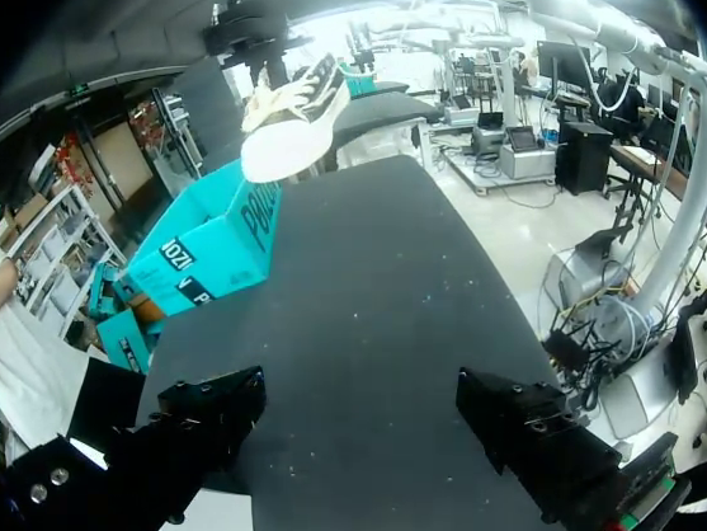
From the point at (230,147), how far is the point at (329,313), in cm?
Looks like 155.5 centimetres.
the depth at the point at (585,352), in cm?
Around 69.4 centimetres.
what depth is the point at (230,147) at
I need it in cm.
I'd say 147.2 centimetres.
